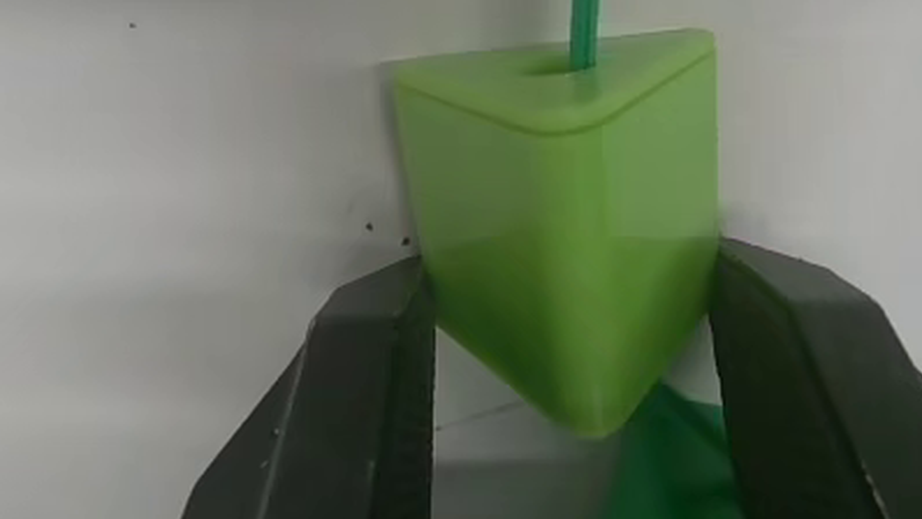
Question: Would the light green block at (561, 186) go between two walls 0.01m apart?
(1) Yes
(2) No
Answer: (2)

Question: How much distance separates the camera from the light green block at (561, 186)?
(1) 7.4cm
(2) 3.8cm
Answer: (1)

